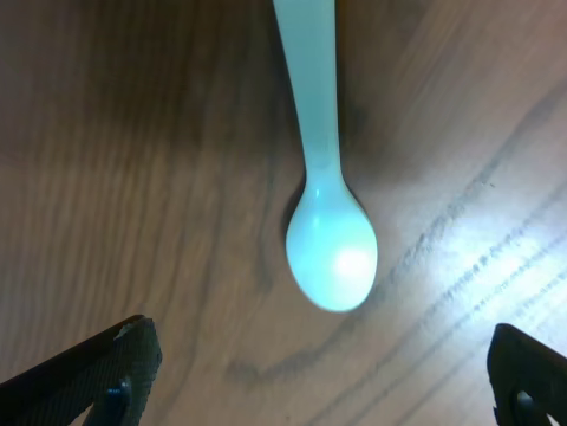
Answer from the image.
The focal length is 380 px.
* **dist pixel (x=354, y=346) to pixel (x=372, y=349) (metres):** 0.008
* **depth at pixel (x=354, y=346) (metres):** 0.164
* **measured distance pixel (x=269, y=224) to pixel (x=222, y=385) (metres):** 0.089
